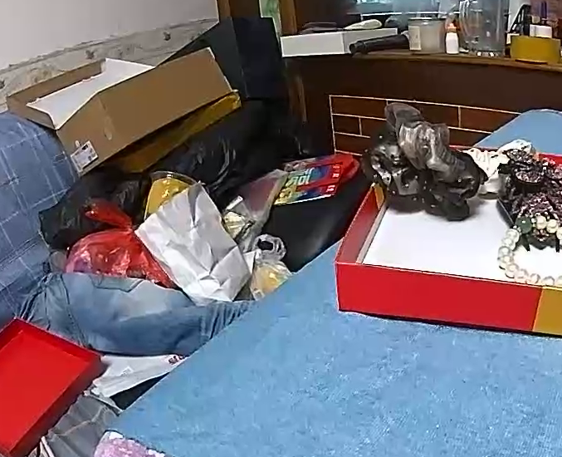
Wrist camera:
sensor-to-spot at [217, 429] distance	21.4 centimeters
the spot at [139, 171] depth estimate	106.8 centimeters
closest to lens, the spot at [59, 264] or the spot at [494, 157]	the spot at [494, 157]
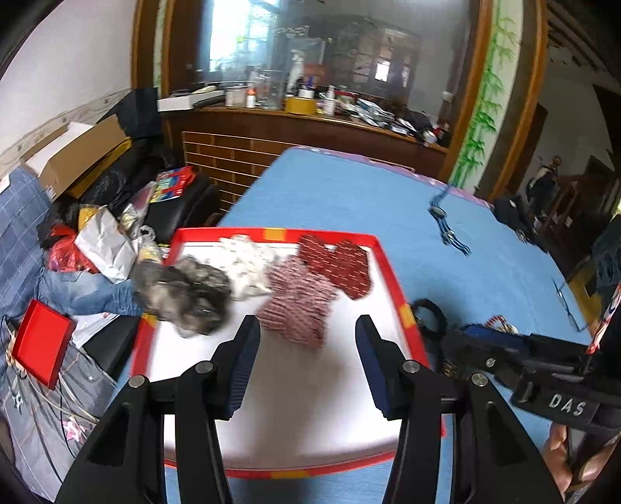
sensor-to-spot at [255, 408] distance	17.0 centimeters
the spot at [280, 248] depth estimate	30.7 centimeters
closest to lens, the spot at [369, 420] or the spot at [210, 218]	the spot at [369, 420]
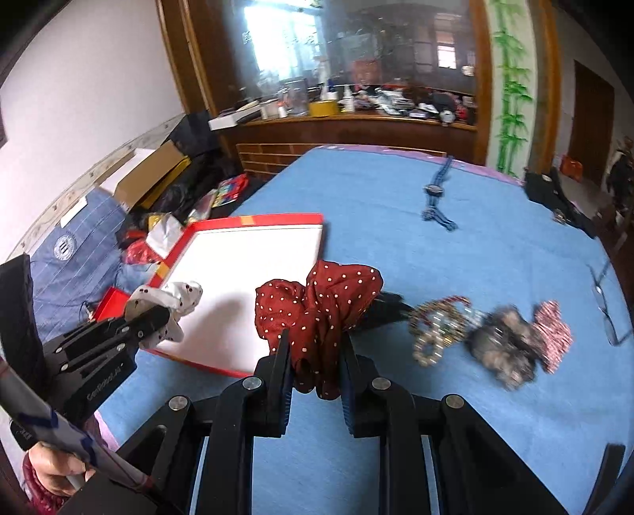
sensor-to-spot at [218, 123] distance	97.5 centimeters
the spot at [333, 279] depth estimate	12.6 centimeters
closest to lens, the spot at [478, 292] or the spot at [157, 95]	the spot at [478, 292]
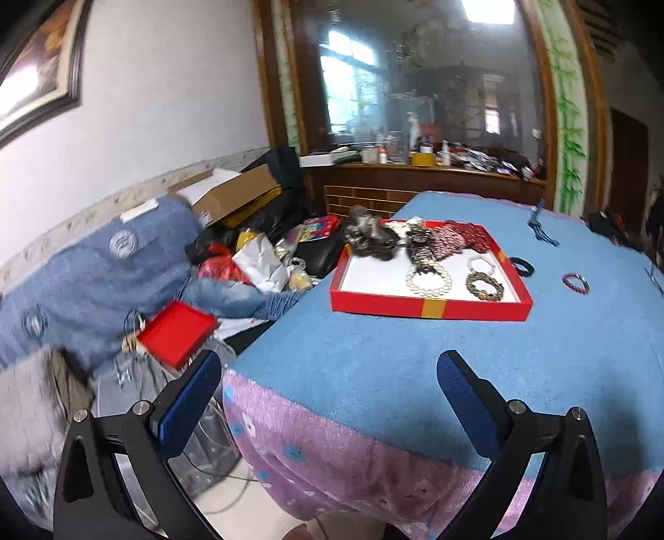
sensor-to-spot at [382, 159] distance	103.1 centimeters
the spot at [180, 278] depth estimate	97.6 centimeters
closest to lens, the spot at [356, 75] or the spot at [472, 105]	the spot at [472, 105]
